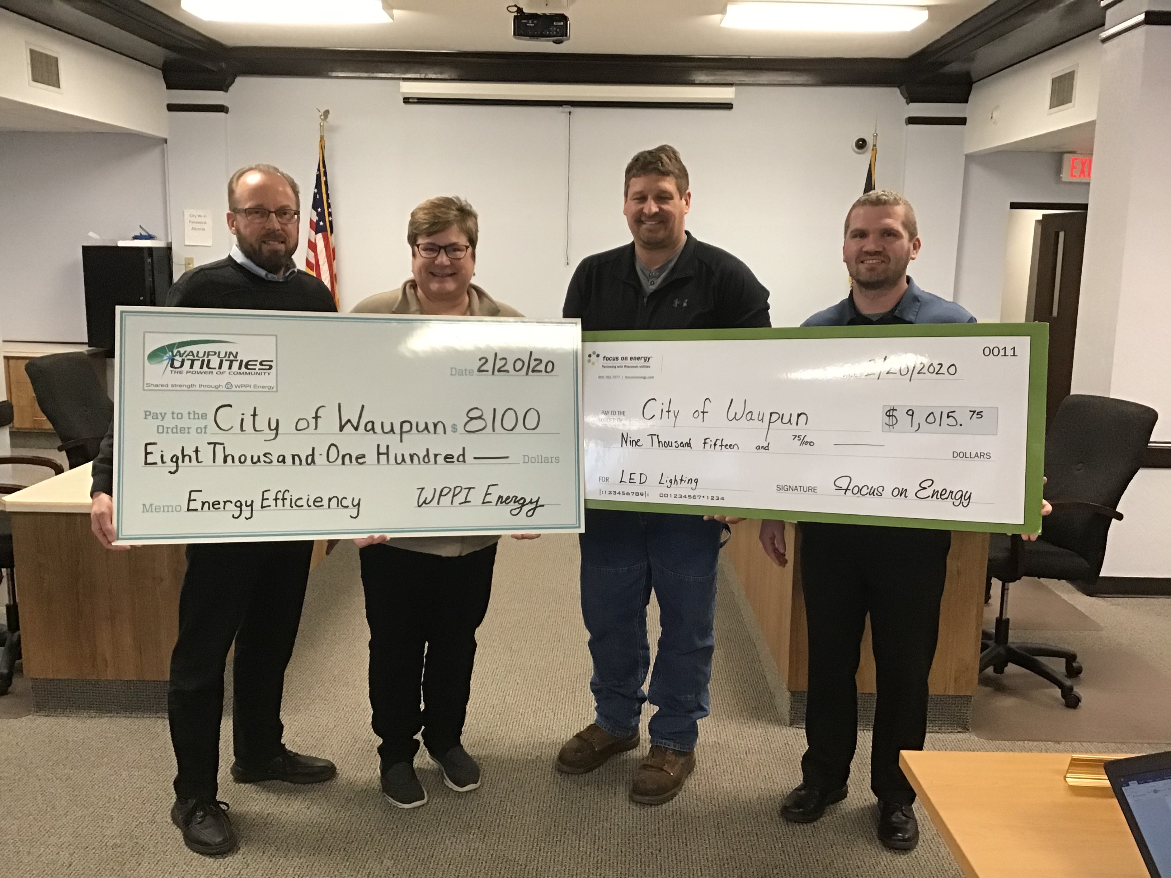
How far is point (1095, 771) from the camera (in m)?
1.141
